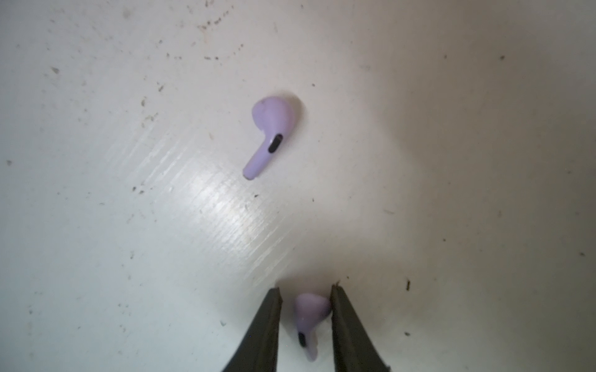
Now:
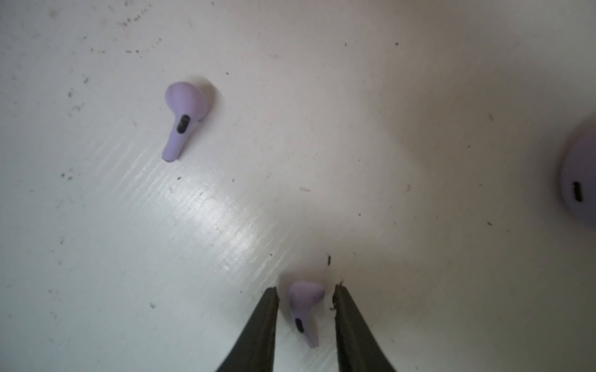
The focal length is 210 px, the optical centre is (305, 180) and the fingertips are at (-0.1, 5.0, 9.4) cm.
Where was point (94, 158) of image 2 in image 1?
[167, 172]
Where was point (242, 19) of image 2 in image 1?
[333, 25]
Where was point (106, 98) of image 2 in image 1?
[182, 109]
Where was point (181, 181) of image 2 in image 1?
[258, 198]
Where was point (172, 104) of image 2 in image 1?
[262, 121]
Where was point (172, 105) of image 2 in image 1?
[262, 122]
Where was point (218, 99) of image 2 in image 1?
[303, 113]
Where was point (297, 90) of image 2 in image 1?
[388, 106]
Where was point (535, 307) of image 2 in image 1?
out of view
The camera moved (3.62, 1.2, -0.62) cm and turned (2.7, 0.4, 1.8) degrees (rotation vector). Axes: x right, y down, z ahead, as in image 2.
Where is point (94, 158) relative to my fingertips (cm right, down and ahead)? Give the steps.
Same point in image 1: (167, 172)
Lens distortion: small
With the camera's turn undone = (167, 172) rotated by (-2.7, -0.4, -1.8) degrees = (165, 186)
Parallax in x = 165 - 94 = 71 px
Pixels from centre = 165 - 305 = -140 px
Depth = (focal length * move right - pixels from centre * move ahead) / parallax = (210 * 3.62 - (-140) * (-0.62)) / 71 = (760.2 - 86.8) / 71 = 673.4 / 71 = 9.5 cm
Right of the camera = (x - centre x) * depth / focal length = (94 - 305) * 9.5 / 210 = -9.5 cm
Down from the camera = (y - centre y) * depth / focal length = (158 - 180) * 9.5 / 210 = -1.0 cm
From the fingertips = (right, down, depth) - fingertips = (-9.5, -1.0, 9.5) - (-0.1, 5.0, 9.4) = (-9.4, -6.0, 0.1) cm
If I closed now, would that point be between the fingertips? no
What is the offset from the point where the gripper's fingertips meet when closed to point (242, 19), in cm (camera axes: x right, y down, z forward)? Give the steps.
Same point in image 1: (333, 25)
Lens distortion: small
With the camera's turn undone = (333, 25) rotated by (-2.7, -0.4, -1.8) degrees = (326, 39)
Parallax in x = 326 - 242 = 84 px
Pixels from centre = 326 - 305 = 21 px
Depth = (focal length * move right - pixels from centre * move ahead) / parallax = (210 * 3.62 - 21 * (-0.62)) / 84 = (760.2 - (-13.02)) / 84 = 773.22 / 84 = 9.2 cm
Right of the camera ~ -2.8 cm
Down from the camera ~ -6.6 cm
From the fingertips = (right, down, depth) - fingertips = (-2.8, -6.6, 9.2) - (-0.1, 5.0, 9.4) = (-2.7, -11.6, -0.2) cm
If I closed now, would that point be between the fingertips? no
